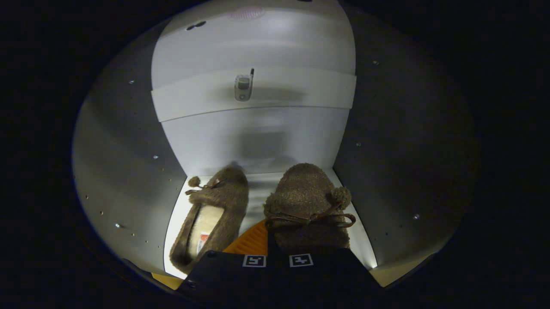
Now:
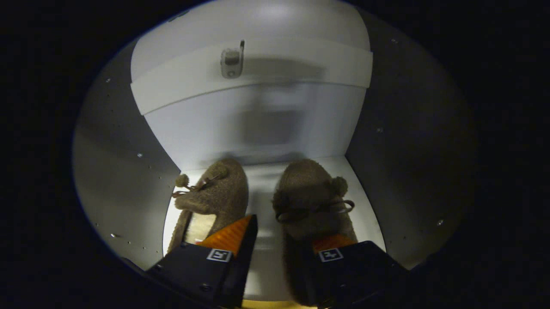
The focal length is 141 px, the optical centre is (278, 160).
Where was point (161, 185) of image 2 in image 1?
[170, 186]
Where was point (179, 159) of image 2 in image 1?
[187, 166]
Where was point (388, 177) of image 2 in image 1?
[368, 183]
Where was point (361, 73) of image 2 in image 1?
[346, 97]
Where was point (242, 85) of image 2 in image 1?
[250, 107]
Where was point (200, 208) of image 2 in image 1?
[214, 201]
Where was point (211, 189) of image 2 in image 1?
[221, 188]
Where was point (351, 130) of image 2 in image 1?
[337, 145]
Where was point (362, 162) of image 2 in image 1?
[346, 172]
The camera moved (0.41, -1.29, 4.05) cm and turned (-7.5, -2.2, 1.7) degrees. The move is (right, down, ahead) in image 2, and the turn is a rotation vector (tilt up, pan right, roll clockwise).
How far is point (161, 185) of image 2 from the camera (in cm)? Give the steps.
Match in image 1: (170, 186)
Lens distortion: too large to triangulate
Estimated depth ~ 17.7 cm
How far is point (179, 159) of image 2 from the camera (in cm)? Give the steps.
Match in image 1: (187, 166)
Lens distortion: too large to triangulate
Estimated depth ~ 22.1 cm
